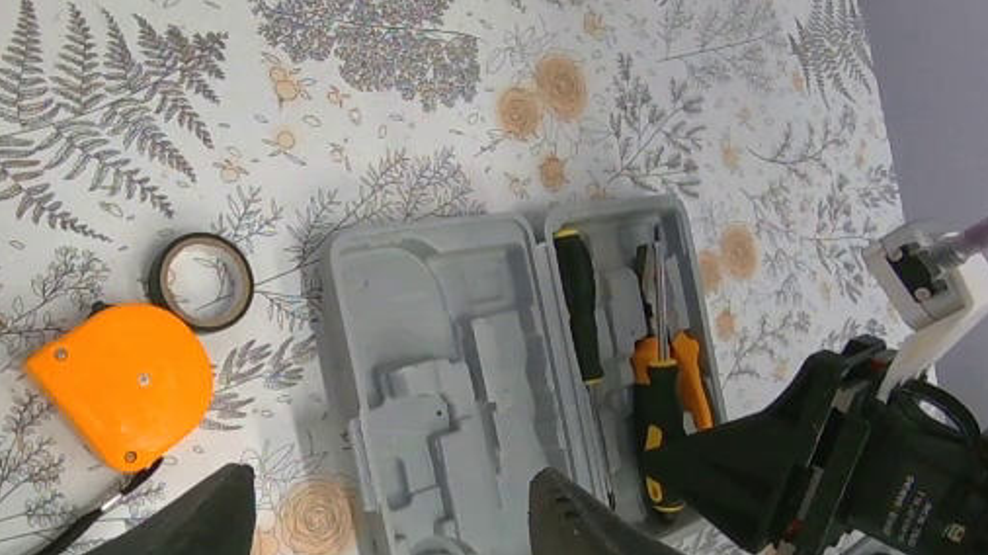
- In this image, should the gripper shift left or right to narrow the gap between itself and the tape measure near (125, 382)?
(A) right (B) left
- (B) left
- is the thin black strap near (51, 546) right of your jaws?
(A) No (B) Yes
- (A) No
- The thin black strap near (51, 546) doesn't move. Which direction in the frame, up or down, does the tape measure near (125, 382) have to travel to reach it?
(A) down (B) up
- (A) down
